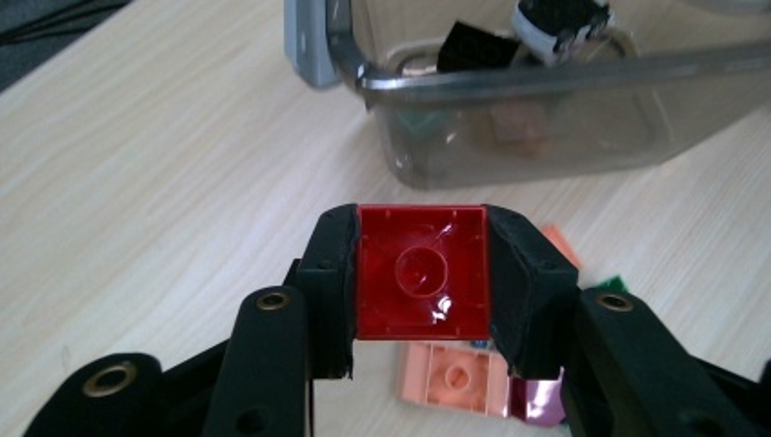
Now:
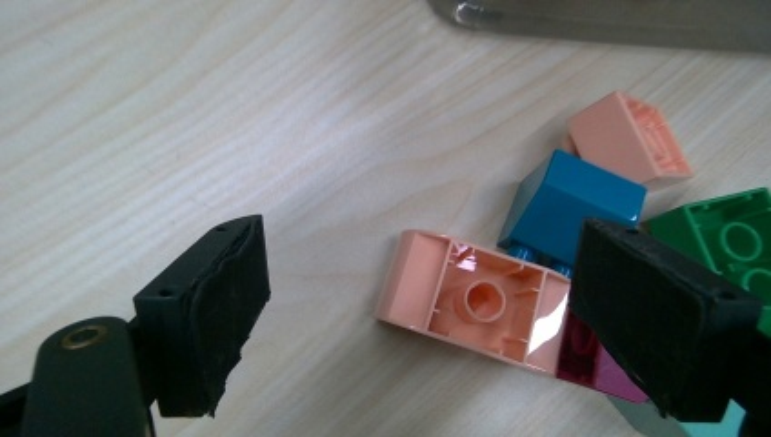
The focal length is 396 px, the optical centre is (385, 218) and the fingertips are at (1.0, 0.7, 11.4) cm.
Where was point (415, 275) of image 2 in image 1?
[414, 369]
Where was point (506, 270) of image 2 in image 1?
[467, 356]
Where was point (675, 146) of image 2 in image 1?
[567, 248]
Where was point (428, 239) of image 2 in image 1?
[418, 345]
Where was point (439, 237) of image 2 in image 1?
[424, 343]
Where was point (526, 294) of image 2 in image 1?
[482, 368]
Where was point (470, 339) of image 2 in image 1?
[453, 402]
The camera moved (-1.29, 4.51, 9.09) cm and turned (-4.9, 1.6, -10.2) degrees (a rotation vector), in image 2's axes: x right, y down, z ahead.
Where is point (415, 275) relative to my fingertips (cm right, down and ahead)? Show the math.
In image 1: (414, 369)
Lens distortion: small
Corrected for the turn = (414, 369) rotated by (4.9, -1.6, 10.2) degrees = (379, 333)
Parallax in y = 333 - 275 = 58 px
Pixels from centre = 333 - 218 = 115 px
Depth = (focal length · move down - pixels from centre · move ahead) / parallax = (396 · 4.51 - 115 · 9.09) / 58 = (1785.96 - 1045.35) / 58 = 740.61 / 58 = 12.8 cm
Right of the camera = (x - centre x) · depth / focal length = (415 - 385) · 12.8 / 396 = 1.0 cm
Down from the camera = (y - centre y) · depth / focal length = (275 - 218) · 12.8 / 396 = 1.8 cm
From the fingertips = (right, down, depth) - fingertips = (1.0, 1.8, 12.8) - (1.0, 0.7, 11.4) = (0.0, 1.1, 1.4) cm
Would closing now pinch that exact spot? maybe
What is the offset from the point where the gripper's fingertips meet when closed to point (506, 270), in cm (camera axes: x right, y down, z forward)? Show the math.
In image 1: (467, 356)
Lens distortion: small
Corrected for the turn = (467, 356) rotated by (4.9, -1.6, 10.2) degrees = (432, 330)
Parallax in x = 432 - 506 = -74 px
Pixels from centre = 432 - 385 = 47 px
Depth = (focal length · move right - pixels from centre · move ahead) / parallax = (396 · (-1.29) - 47 · 9.09) / (-74) = (-510.84 - 427.23) / (-74) = -938.07 / (-74) = 12.7 cm
Right of the camera = (x - centre x) · depth / focal length = (506 - 385) · 12.7 / 396 = 3.9 cm
Down from the camera = (y - centre y) · depth / focal length = (270 - 218) · 12.7 / 396 = 1.7 cm
From the fingertips = (right, down, depth) - fingertips = (3.9, 1.7, 12.7) - (1.0, 0.7, 11.4) = (2.9, 1.0, 1.3) cm
Would closing now pinch that exact spot? maybe
